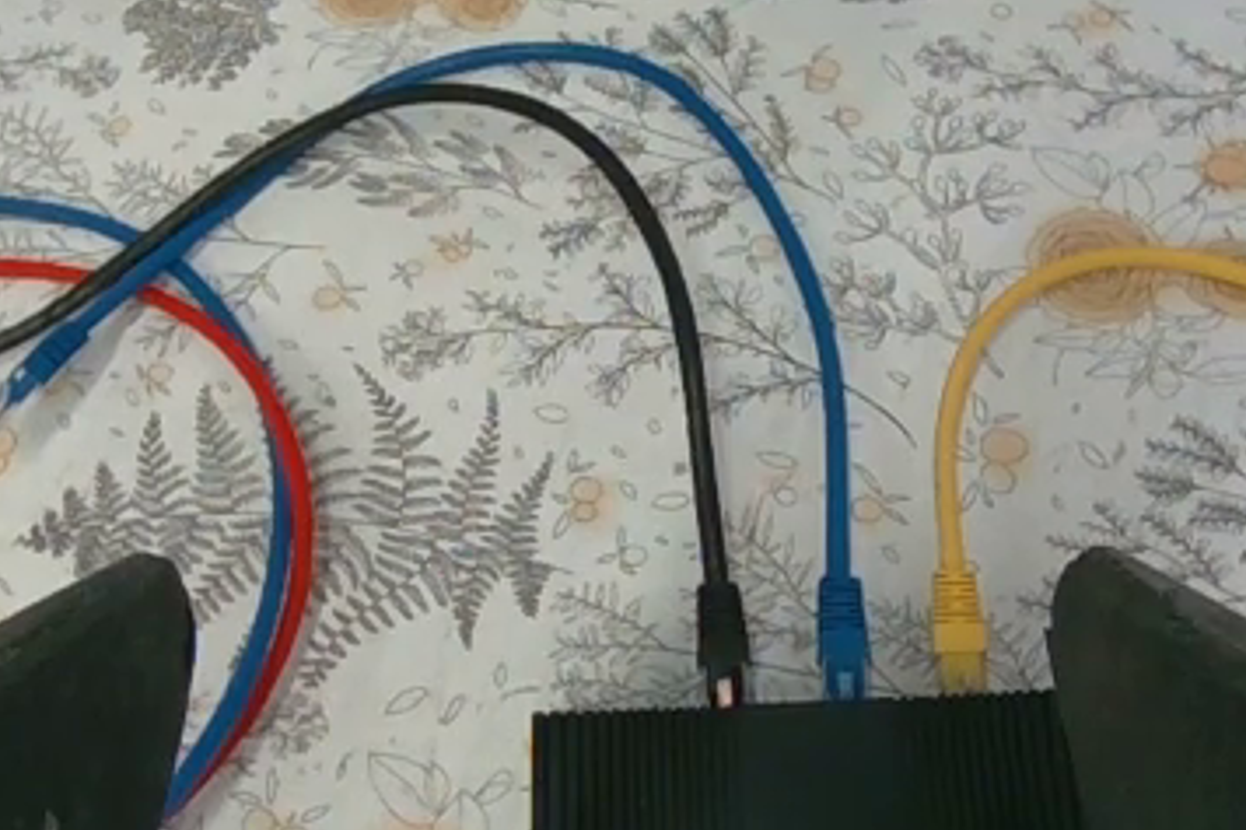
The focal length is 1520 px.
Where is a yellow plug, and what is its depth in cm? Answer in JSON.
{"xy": [957, 593], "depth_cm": 38.3}
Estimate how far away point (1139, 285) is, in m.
0.440
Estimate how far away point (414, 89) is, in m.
0.488
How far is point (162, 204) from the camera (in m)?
0.493
